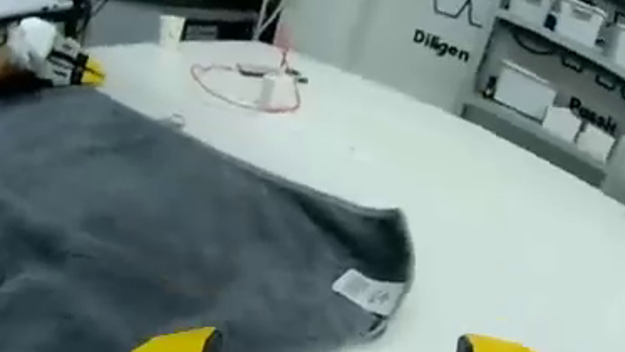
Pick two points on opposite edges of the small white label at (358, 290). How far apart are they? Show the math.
Actual size: about 5.3 cm
Endpoints: (332, 283), (399, 301)
Apparent size = sqrt((399 - 332)^2 + (301 - 283)^2) = 69 px
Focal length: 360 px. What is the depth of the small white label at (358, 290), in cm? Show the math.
Distance = focal length * actual size / apparent size = 360 * 5.3 / 69 = 27.7 cm
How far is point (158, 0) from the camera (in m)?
2.139
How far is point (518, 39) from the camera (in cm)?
214.9
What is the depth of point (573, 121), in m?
1.766
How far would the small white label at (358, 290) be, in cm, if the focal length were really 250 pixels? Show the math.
Distance = focal length * actual size / apparent size = 250 * 5.3 / 69 = 19.2 cm
